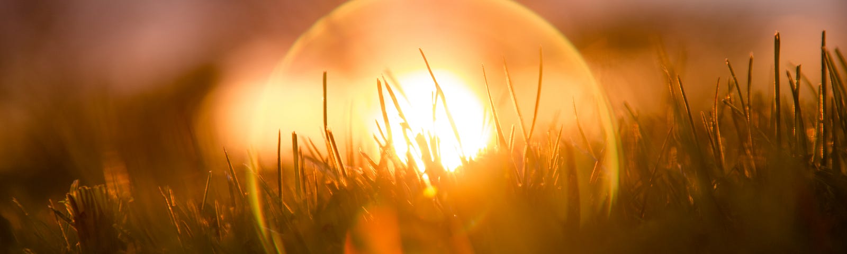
The scene depth at the blade of grass located at (x=777, y=91) is 23.4 cm.
